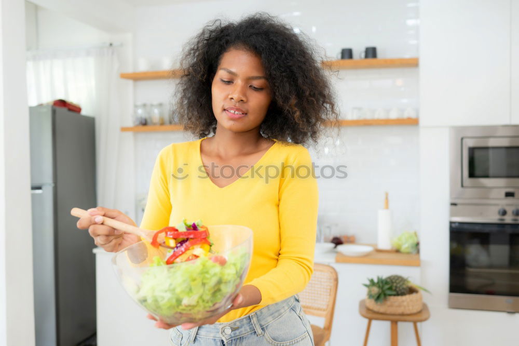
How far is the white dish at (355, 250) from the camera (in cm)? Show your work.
Edge pixels: (336, 249), (374, 249)
Real span ≈ 25.0 cm
Apparent span = 374 − 336 = 38 px
Focal length ≈ 460 px
Depth = focal length × real span / apparent span = 460 × 25.0 / 38 = 302.6 cm
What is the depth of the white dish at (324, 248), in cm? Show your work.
Edge pixels: (315, 248), (334, 248)
Real span ≈ 13.4 cm
Apparent span = 334 − 315 = 19 px
Depth = focal length × real span / apparent span = 460 × 13.4 / 19 = 324.4 cm
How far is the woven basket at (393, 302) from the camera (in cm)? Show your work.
Edge pixels: (365, 307), (422, 298)
Real span ≈ 31.8 cm
Apparent span = √((422 − 365)² + (307 − 298)²) = 58 px
Depth = focal length × real span / apparent span = 460 × 31.8 / 58 = 252.2 cm
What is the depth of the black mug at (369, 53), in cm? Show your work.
Edge pixels: (363, 53), (377, 53)
Real span ≈ 9.9 cm
Apparent span = 377 − 363 = 14 px
Depth = focal length × real span / apparent span = 460 × 9.9 / 14 = 325.3 cm
